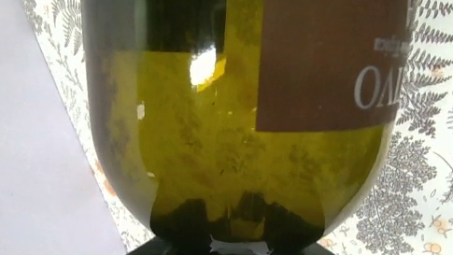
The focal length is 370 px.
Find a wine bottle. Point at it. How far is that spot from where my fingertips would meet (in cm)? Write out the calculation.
Where the fingertips would meet: pixel (235, 219), depth ≈ 14.9 cm
Wine bottle: pixel (246, 63), depth ≈ 7.1 cm
Ahead = object depth - fingertip depth = 7.1 - 14.9 = -7.8 cm
Right of the fingertips ≈ 0.3 cm
Down from the fingertips ≈ -4.0 cm
Straight-line distance = √(ahead² + right² + down²) = √((-7.8)² + 0.3² + (-4.0)²) = 8.8 cm
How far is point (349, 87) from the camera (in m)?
0.077
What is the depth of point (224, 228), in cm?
8.4
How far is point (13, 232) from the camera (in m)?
0.553
